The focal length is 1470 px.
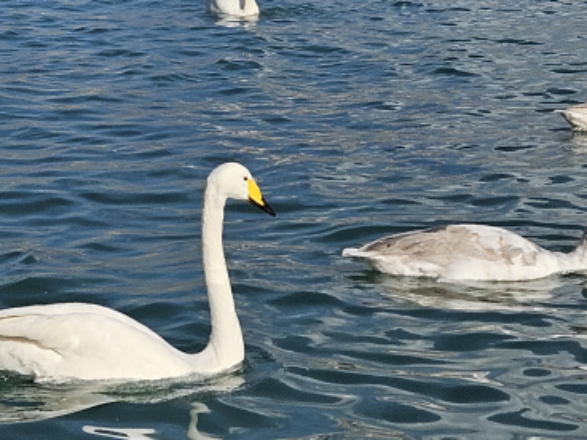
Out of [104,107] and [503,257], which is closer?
[503,257]

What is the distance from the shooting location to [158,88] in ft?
50.2

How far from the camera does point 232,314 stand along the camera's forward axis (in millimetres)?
7360

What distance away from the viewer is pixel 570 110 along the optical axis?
519 inches

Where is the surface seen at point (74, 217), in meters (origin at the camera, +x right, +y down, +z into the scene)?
(-1.54, -0.01, 10.32)

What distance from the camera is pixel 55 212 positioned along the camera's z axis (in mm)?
10422

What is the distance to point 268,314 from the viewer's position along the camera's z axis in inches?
332

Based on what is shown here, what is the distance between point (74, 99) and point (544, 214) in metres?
5.63

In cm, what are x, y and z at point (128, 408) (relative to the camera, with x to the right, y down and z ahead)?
(-78, 89, 700)

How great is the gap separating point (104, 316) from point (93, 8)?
47.5 feet

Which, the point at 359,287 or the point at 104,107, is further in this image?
the point at 104,107

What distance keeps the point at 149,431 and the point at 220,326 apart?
2.54 feet

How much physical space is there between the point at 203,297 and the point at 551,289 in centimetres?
209

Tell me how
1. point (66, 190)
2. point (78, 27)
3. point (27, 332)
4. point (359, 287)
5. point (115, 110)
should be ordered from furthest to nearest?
point (78, 27)
point (115, 110)
point (66, 190)
point (359, 287)
point (27, 332)

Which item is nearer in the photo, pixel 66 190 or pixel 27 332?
pixel 27 332

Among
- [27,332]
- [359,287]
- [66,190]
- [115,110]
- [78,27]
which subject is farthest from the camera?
[78,27]

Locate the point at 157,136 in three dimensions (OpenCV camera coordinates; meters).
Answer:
(-1.21, -0.74, 13.02)

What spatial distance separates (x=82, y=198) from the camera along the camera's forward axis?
10.9 metres

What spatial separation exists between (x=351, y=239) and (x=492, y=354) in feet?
7.22

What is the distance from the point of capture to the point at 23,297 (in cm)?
858

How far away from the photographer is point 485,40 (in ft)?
60.7

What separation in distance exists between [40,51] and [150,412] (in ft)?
36.4

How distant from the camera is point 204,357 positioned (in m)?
7.28
